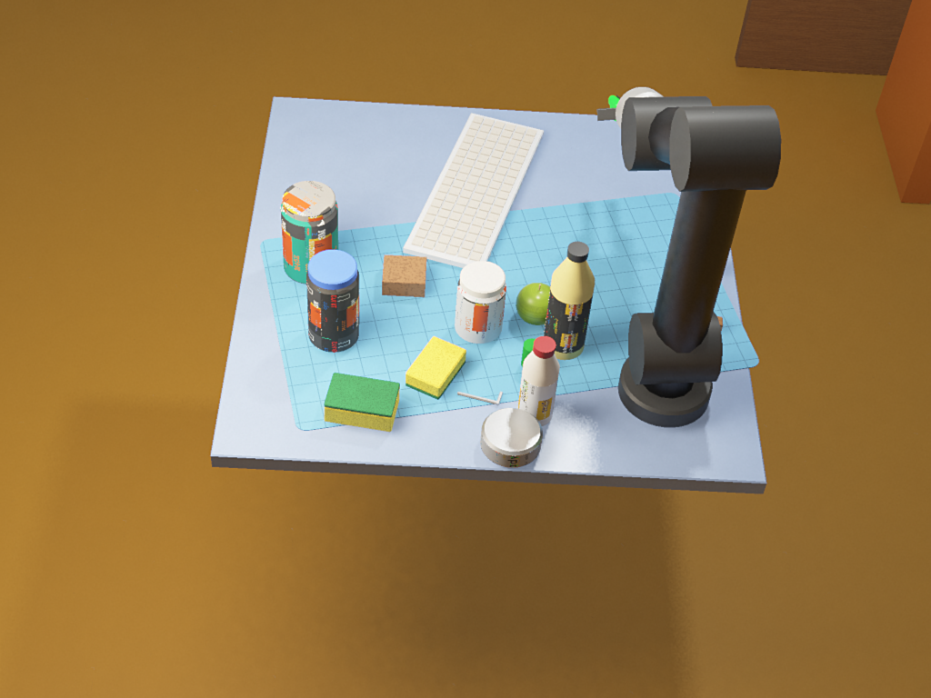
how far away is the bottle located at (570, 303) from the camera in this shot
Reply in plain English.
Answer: Close to 6.7 feet.
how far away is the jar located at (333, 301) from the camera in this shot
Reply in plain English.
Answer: Close to 6.7 feet.
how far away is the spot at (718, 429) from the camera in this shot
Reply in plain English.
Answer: Close to 6.8 feet.
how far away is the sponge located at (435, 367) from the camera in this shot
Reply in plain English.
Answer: Close to 6.8 feet.
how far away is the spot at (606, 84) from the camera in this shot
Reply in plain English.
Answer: Close to 12.5 feet.
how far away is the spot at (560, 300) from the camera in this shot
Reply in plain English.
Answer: Close to 6.7 feet.
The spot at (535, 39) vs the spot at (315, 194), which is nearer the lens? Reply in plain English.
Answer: The spot at (315, 194), by the look of it.
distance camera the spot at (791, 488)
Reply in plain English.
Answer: I'd say 9.7 feet.
